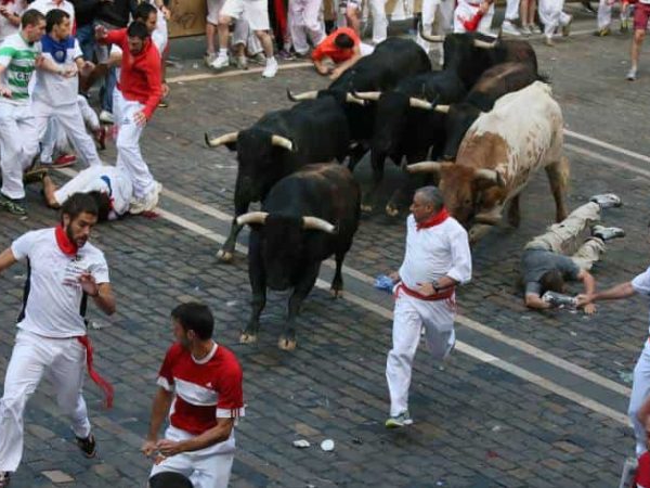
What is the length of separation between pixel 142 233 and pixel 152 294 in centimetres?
160

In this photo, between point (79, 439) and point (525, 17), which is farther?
point (525, 17)

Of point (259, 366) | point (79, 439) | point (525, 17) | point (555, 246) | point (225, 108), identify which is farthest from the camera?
point (525, 17)

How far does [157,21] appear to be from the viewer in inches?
757

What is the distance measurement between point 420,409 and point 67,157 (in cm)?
615

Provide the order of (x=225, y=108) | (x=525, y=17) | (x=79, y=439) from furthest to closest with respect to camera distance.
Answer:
(x=525, y=17) > (x=225, y=108) > (x=79, y=439)

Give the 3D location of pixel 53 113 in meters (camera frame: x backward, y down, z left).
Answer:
(-16.30, -1.21, 2.51)

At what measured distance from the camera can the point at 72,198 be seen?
10.4 metres

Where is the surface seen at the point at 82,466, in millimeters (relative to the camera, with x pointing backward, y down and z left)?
(-11127, 1408, 1531)

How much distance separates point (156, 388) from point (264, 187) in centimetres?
352

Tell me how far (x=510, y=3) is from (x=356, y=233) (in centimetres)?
1035

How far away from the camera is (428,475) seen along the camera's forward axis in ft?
37.9

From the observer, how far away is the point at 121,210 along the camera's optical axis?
633 inches

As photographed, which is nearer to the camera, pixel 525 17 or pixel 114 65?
pixel 114 65

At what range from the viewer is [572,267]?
15.4m

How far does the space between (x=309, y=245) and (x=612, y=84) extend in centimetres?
1105

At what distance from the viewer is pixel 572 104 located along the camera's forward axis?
22428 millimetres

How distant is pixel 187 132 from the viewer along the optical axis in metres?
19.1

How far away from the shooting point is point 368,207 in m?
17.4

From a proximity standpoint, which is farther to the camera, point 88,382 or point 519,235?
point 519,235

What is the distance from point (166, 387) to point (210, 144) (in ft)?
20.3

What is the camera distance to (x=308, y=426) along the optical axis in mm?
12136

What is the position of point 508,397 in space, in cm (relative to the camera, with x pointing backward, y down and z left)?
(-1304, 113, -135)
